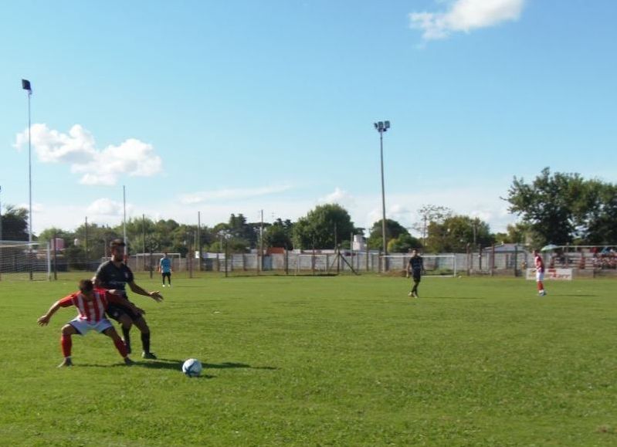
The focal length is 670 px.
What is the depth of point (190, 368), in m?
9.312
